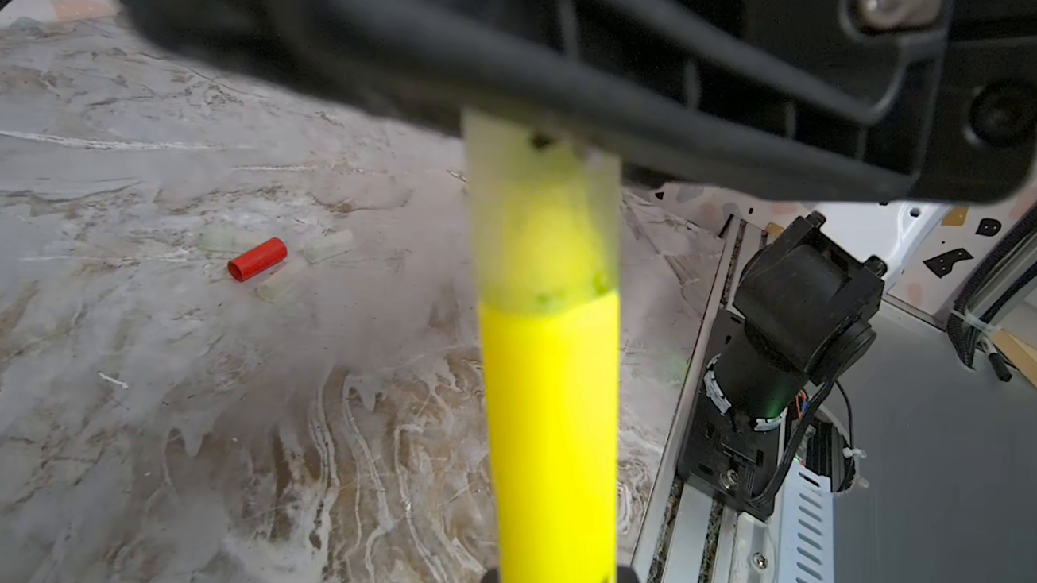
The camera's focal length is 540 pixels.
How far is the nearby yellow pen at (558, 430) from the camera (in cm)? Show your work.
Actual size: about 1.5 cm
Endpoints: (488, 436), (618, 426)
Size in pixels = sqrt((618 - 488)^2 + (436 - 426)^2) = 130 px
Depth = focal length * actual size / size in pixels = 540 * 1.5 / 130 = 6.2 cm
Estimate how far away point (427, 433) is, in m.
0.342
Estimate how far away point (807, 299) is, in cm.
34.6
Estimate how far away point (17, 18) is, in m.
0.549
